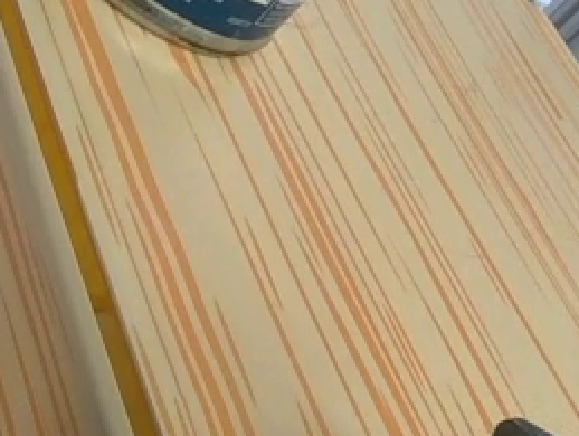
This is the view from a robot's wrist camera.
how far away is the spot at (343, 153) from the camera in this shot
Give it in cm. Around 24.1cm
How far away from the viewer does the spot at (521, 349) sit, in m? Around 0.231m
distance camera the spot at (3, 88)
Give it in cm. Around 18.0cm
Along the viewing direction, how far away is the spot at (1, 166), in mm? Around 177mm
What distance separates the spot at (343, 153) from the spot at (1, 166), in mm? Around 97mm
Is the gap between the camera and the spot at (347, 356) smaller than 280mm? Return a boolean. True
